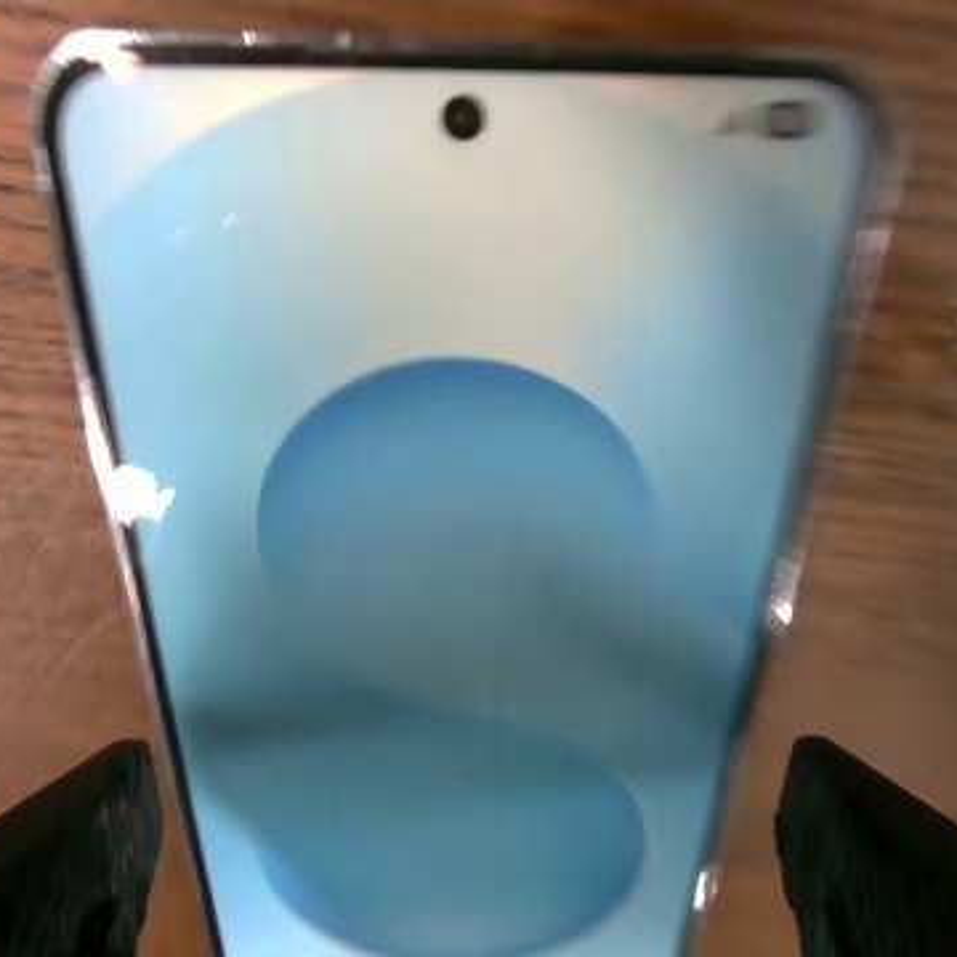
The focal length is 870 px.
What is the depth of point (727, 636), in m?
0.10
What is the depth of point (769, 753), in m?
0.12
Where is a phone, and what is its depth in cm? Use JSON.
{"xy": [463, 269], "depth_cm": 8.1}
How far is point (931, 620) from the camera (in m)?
0.11
